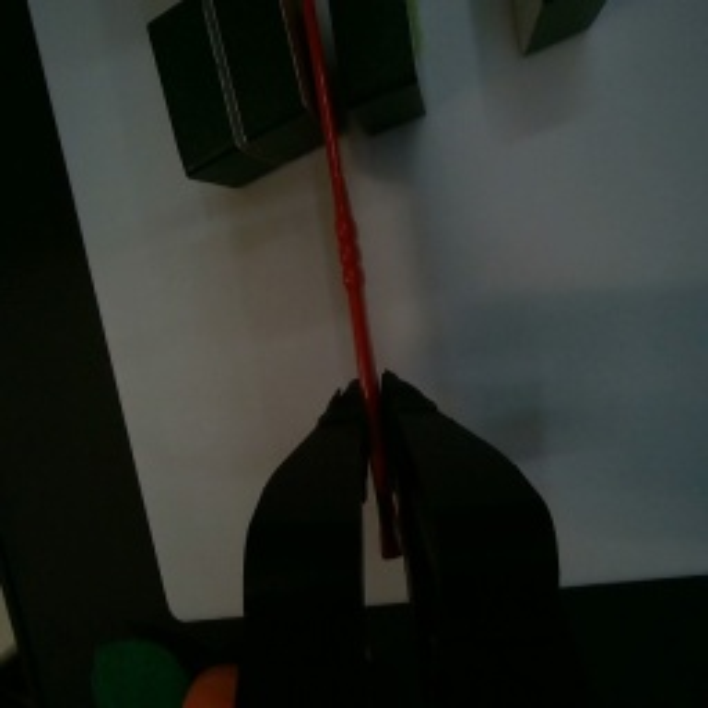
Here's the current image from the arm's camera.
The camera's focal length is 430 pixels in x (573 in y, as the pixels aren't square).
is pixel <150, 479> behind pixel <554, 441> depth-wise

yes

is pixel <277, 308> behind pixel <167, 540> depth-wise

no

is pixel <521, 311> behind pixel <258, 347> depth-wise

no

What's the range from the camera to pixel <394, 363>? No need to be exact. Don't use digits.

sixteen centimetres

What's the 3D distance pixel <150, 479> to pixel <277, 308>? No need to be exact. Don't use digits.

nine centimetres

What's the straight distance from pixel <394, 363> over to pixel <554, 441>? No need to be exact. Don't use digits.

six centimetres

Pixel <521, 311> from pixel <167, 540>, distance? No need to be exact. Don't use digits.

seventeen centimetres

